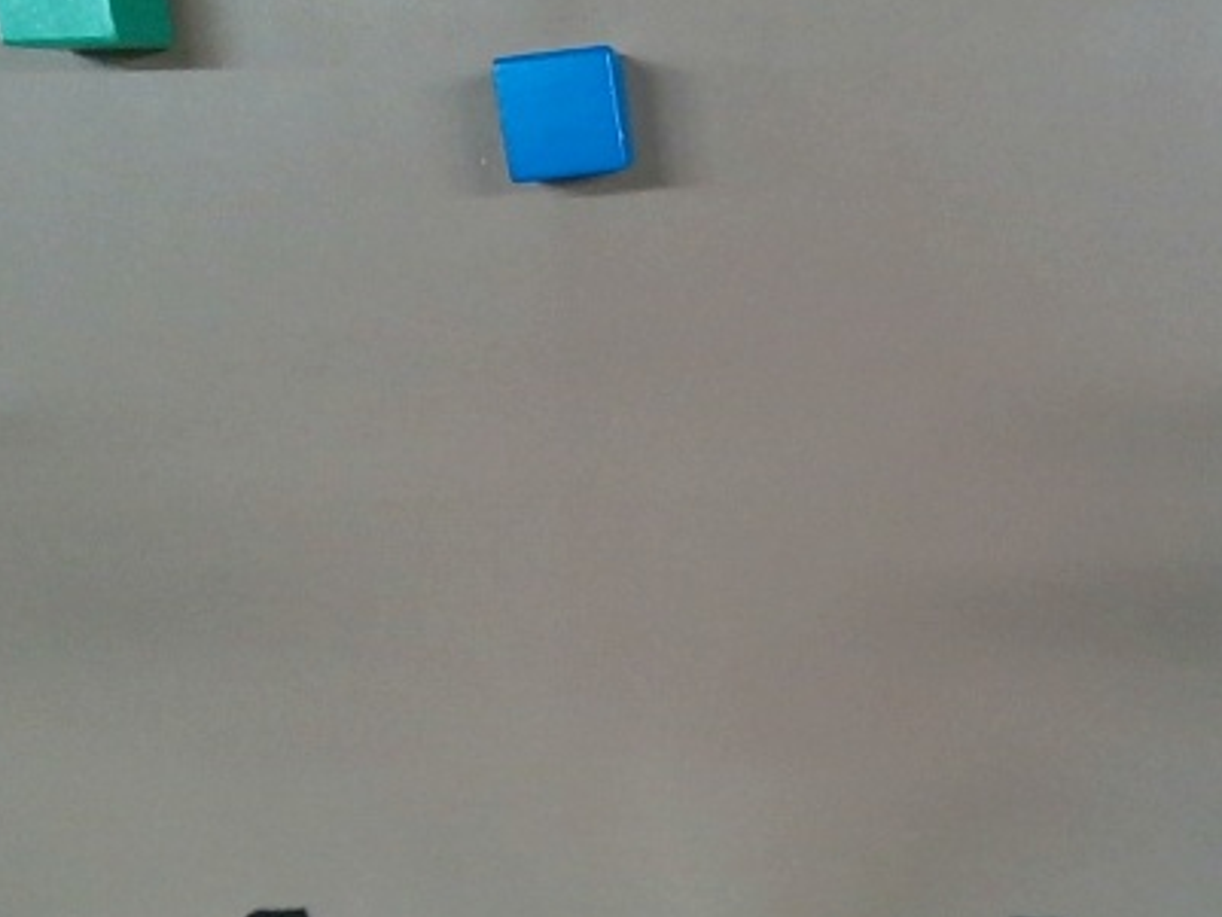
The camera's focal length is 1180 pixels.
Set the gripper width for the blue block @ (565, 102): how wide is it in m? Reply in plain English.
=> Somewhere near 0.048 m.
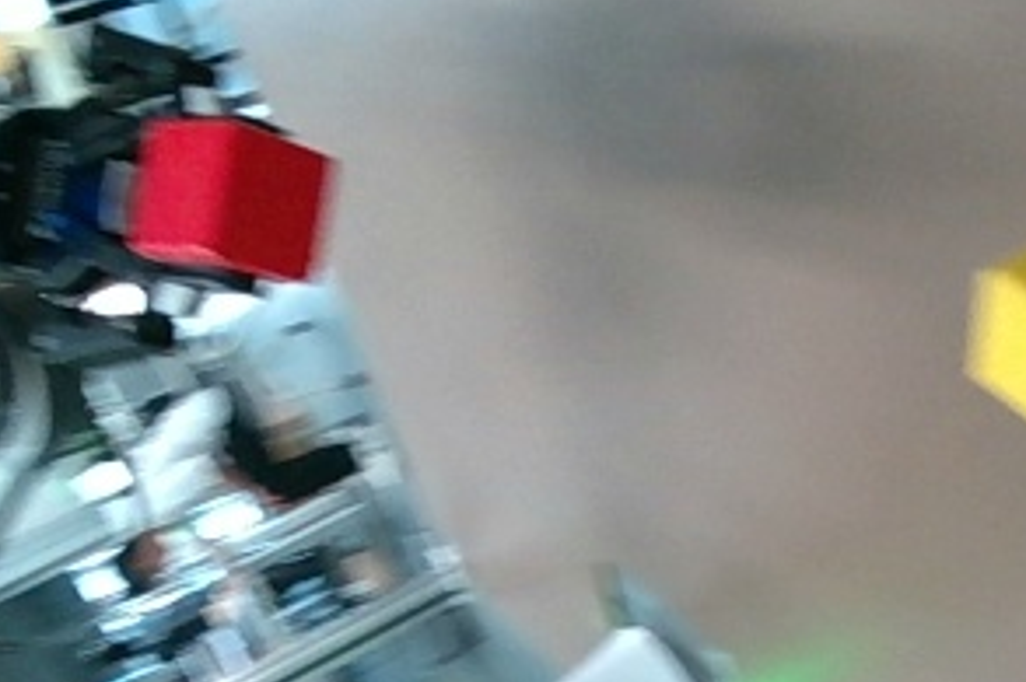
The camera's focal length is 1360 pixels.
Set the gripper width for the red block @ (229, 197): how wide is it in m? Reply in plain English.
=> Somewhere near 0.071 m.
